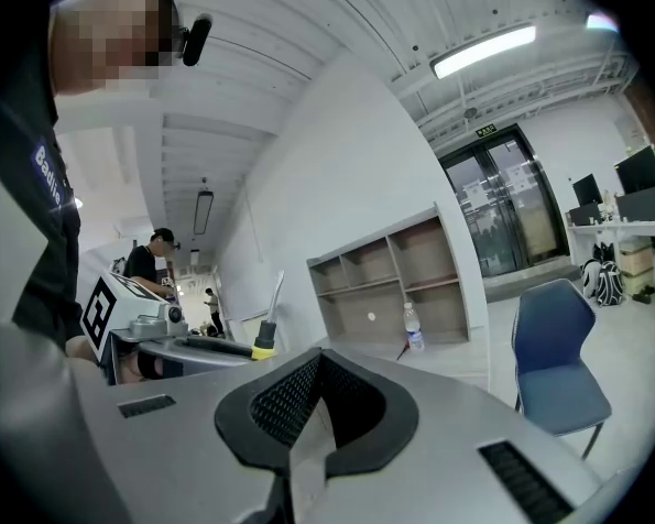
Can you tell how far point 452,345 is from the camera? 0.57 m
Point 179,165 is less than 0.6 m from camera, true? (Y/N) N
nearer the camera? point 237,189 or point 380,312 point 380,312
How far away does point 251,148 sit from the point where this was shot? 1.69 m
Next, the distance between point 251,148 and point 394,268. 2.07 m
